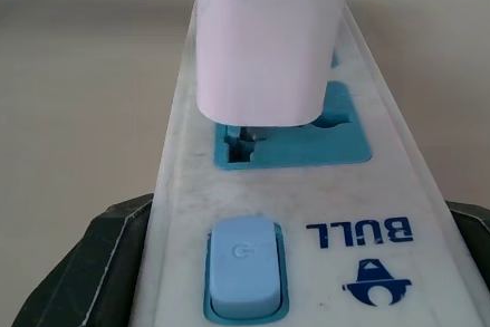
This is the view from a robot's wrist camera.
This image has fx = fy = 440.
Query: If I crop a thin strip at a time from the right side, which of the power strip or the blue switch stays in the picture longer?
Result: the blue switch
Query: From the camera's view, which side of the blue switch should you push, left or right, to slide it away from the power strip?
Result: right
